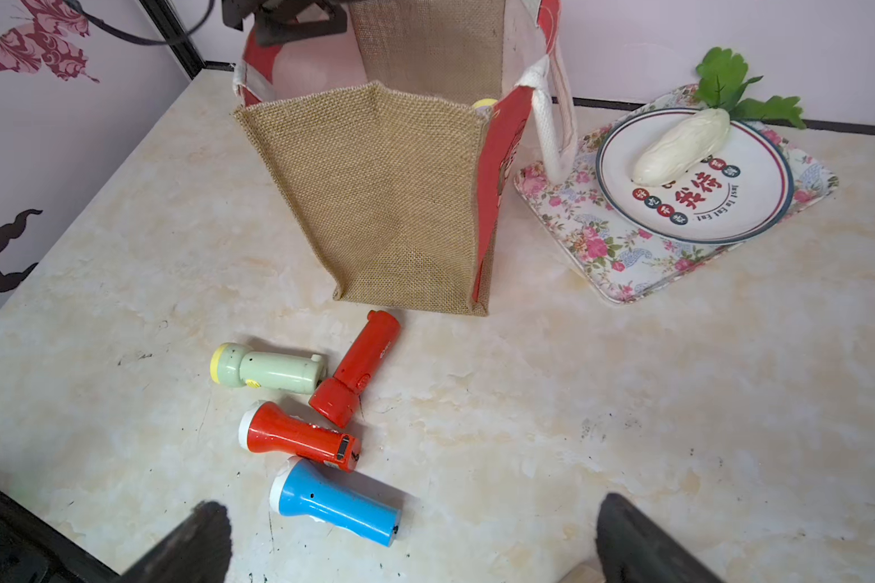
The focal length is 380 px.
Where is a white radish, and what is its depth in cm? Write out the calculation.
Position in the image: (697, 135)
Endpoints: (668, 130), (693, 164)
Apparent size = √((693 - 668)² + (164 - 130)²) = 42 px
Actual size ≈ 4.6 cm
Depth = focal length × actual size / apparent size = 380 × 4.6 / 42 = 41.6 cm
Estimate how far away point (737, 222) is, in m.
0.422
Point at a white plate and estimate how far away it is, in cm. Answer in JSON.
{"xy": [731, 196], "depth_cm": 44.1}
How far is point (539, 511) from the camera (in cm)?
34.2
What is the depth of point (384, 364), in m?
0.427
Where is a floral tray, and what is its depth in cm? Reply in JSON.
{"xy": [630, 261], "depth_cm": 43.2}
